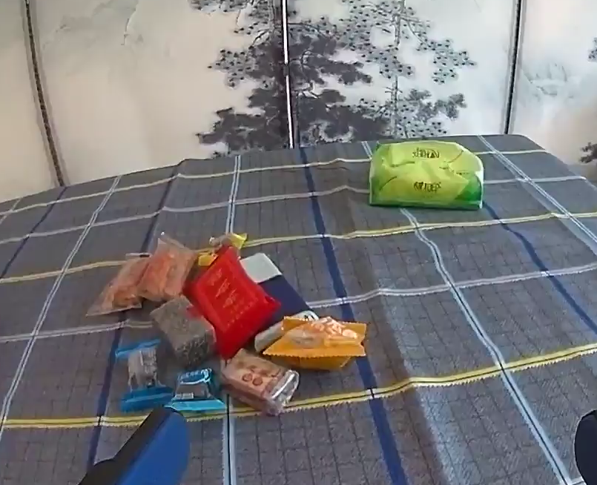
Question: Please report the distance between the lens and the spot at pixel (495, 187). Answer in inches.
Answer: 22.8

Question: Next, the distance between the spot at pixel (189, 279) and the spot at pixel (495, 187). Answer in inches.
Answer: 16.4

Question: What's the range from the camera to the spot at pixel (156, 116)? Answer in inches.
Answer: 33.0

